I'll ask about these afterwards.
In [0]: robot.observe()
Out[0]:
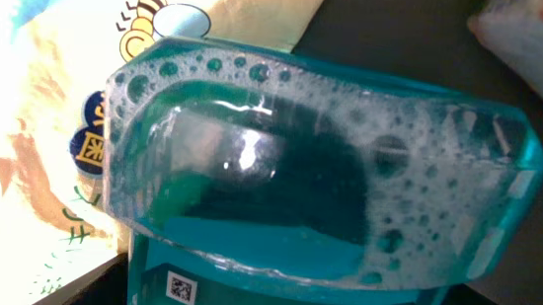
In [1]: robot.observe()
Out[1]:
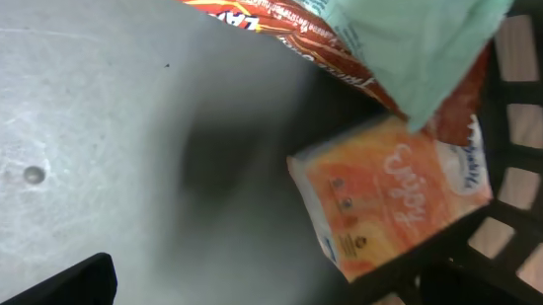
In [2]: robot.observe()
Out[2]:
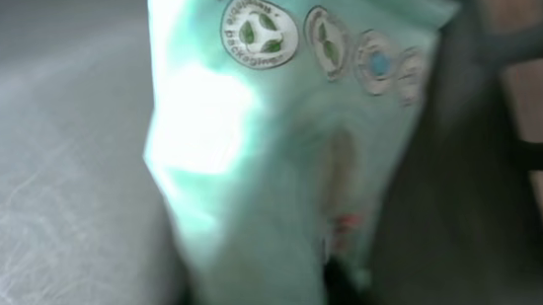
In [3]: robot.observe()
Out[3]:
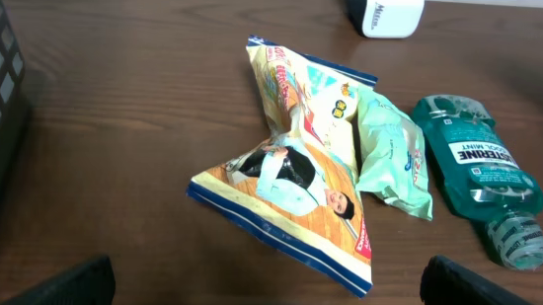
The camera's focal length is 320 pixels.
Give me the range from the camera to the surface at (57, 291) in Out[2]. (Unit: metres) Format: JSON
{"value_m": 0.090}

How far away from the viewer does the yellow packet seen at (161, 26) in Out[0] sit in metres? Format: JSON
{"value_m": 0.098}

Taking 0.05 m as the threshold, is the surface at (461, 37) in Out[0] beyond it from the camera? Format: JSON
{"value": true}

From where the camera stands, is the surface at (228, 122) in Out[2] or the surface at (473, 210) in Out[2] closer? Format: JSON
{"value": "surface at (228, 122) in Out[2]"}

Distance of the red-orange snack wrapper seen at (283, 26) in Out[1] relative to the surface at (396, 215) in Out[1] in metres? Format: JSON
{"value_m": 0.081}

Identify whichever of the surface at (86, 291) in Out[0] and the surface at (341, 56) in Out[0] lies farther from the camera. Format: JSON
{"value": "surface at (341, 56) in Out[0]"}

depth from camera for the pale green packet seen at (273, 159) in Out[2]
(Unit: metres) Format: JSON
{"value_m": 0.076}

